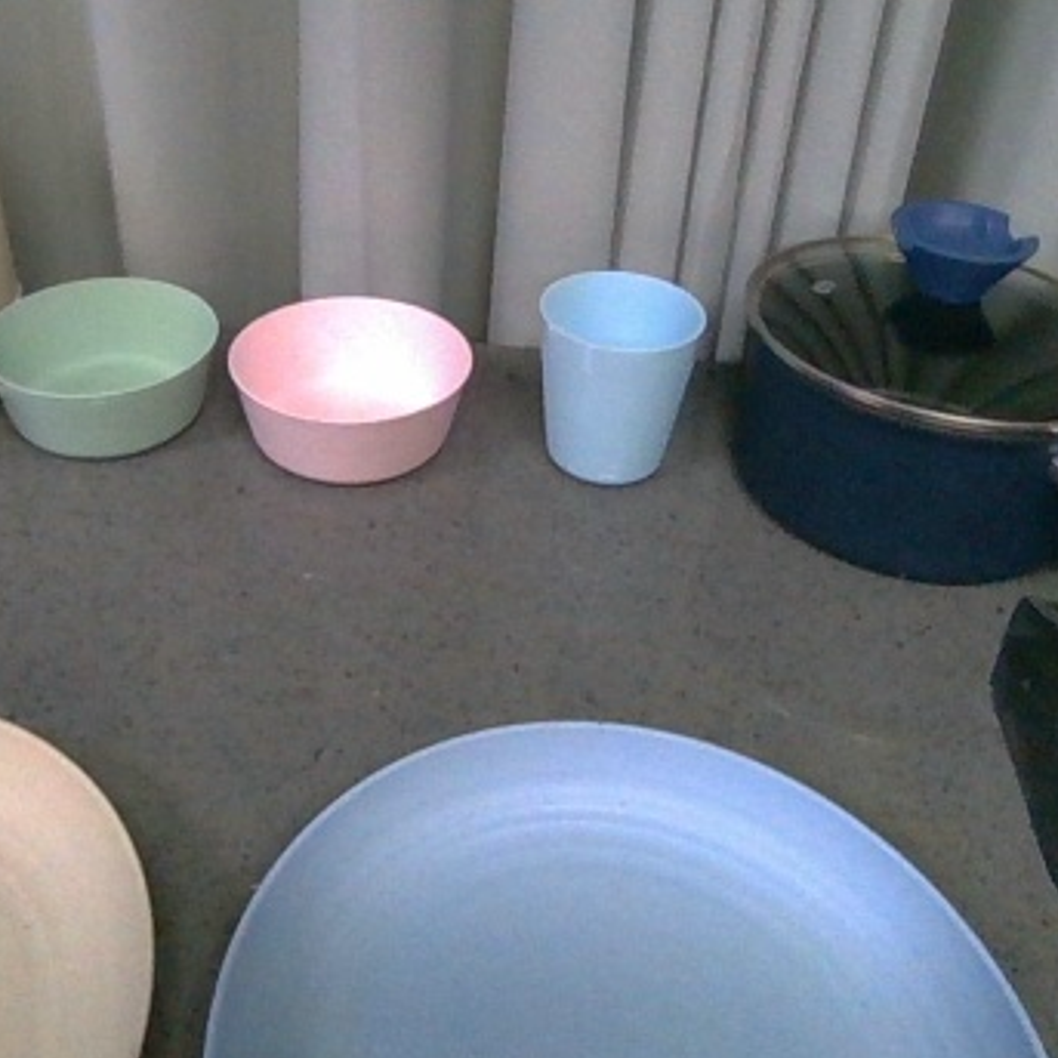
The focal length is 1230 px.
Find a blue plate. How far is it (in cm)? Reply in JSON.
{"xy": [627, 911], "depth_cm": 38.2}
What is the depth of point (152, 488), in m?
0.575
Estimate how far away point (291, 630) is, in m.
0.495
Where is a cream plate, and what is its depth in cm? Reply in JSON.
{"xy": [53, 911], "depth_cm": 36.6}
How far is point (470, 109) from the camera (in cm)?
64.7
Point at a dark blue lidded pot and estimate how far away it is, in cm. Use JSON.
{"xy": [951, 390], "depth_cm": 49.6}
